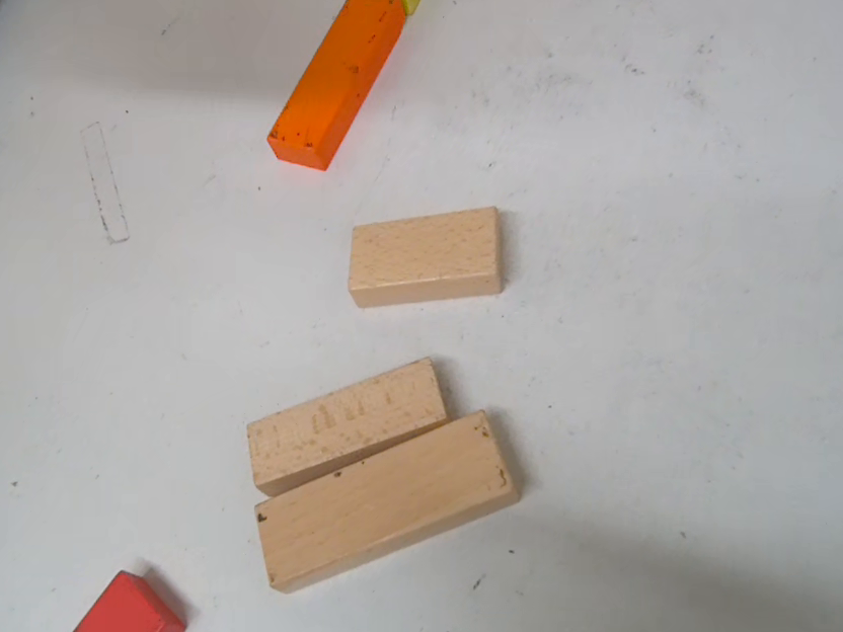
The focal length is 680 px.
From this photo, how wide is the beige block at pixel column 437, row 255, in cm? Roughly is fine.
About 3 cm, judging by the image.
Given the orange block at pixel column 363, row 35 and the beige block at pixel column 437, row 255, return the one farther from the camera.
It's the orange block.
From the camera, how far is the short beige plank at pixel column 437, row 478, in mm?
Depth: 235 mm.
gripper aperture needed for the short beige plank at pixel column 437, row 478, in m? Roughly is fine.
I'd say 0.03 m.
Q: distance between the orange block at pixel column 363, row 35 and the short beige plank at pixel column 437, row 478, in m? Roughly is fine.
I get 0.22 m.
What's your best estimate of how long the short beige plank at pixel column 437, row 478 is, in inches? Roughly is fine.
Looks like 4 in.
